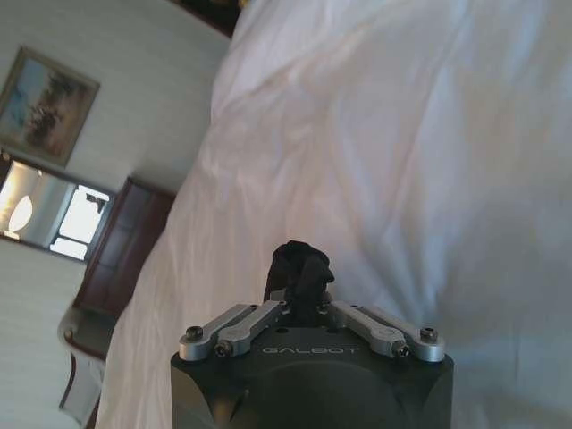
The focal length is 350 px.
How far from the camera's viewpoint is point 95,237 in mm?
3242

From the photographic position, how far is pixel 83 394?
3.286m

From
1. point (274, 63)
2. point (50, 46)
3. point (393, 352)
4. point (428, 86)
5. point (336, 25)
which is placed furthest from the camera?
point (50, 46)

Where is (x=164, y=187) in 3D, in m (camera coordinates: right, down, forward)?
(-1.154, -0.294, 3.418)

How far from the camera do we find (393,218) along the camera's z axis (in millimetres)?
276

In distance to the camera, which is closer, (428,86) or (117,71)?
(428,86)

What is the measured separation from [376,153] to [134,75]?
3.423 meters

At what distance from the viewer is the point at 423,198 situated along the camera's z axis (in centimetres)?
25.6

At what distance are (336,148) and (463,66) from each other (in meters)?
0.141

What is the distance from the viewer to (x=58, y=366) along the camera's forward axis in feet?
10.939

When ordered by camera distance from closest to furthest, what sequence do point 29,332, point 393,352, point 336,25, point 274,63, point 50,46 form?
1. point 393,352
2. point 336,25
3. point 274,63
4. point 50,46
5. point 29,332

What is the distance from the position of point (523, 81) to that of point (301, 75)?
50.2 cm

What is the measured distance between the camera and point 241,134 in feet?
2.613

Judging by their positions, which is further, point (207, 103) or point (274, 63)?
point (207, 103)

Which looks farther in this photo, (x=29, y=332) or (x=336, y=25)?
(x=29, y=332)

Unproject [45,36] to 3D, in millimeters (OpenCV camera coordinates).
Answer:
(-1974, -1510, 2889)

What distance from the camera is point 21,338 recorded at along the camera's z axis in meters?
3.184

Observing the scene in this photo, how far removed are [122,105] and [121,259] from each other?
4.617ft

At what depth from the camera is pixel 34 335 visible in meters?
3.221

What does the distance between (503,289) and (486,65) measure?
0.522ft

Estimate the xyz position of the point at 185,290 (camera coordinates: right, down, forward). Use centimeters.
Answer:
(-20.4, 15.5, 73.7)

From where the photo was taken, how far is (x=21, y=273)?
10.175 ft

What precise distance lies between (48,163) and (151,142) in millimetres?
881
